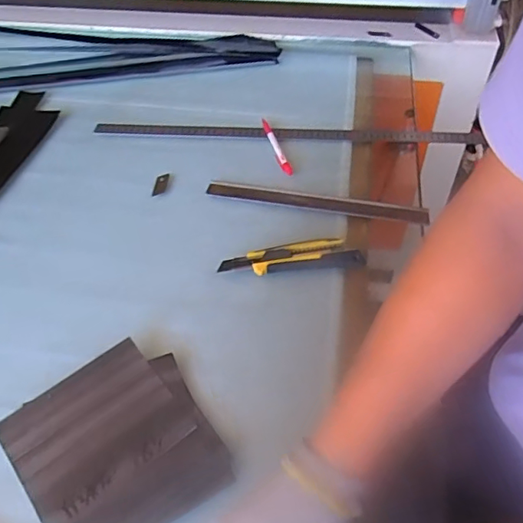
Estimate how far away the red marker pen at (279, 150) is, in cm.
76.0
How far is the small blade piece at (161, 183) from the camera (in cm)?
71.0
